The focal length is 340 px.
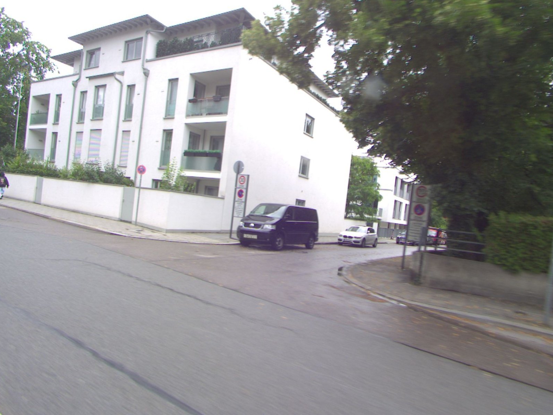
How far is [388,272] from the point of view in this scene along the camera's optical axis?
10793 millimetres

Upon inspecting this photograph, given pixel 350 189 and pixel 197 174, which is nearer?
pixel 197 174

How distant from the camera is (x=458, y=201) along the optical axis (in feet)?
28.6

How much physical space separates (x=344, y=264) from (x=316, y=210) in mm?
13763

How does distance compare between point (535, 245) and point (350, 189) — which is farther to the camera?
point (350, 189)

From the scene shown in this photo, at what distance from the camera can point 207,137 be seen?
20610mm

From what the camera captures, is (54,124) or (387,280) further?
(54,124)

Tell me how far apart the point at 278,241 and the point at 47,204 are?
15.0 meters

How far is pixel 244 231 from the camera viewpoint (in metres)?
14.0

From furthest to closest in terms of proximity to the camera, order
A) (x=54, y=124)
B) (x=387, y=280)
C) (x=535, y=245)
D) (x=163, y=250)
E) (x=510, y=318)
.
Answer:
(x=54, y=124)
(x=163, y=250)
(x=387, y=280)
(x=535, y=245)
(x=510, y=318)

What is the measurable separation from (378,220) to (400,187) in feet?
29.0

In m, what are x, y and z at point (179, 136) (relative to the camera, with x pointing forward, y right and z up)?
(19.67, -5.50, 3.91)

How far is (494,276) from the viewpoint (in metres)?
8.17

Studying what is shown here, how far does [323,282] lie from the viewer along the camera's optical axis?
852 cm

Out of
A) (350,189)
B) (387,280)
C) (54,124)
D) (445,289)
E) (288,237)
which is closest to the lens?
(445,289)

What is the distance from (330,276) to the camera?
9.49 meters

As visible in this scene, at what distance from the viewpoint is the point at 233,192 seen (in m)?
18.0

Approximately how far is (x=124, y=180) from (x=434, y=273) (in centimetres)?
1779

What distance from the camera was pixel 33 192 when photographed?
21.3 meters

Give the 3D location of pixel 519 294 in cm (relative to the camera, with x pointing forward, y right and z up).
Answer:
(787, 573, -198)

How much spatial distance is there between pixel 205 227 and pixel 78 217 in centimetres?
613

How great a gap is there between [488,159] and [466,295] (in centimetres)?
363

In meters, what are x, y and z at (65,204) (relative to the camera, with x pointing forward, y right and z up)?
(19.22, -11.68, 0.14)
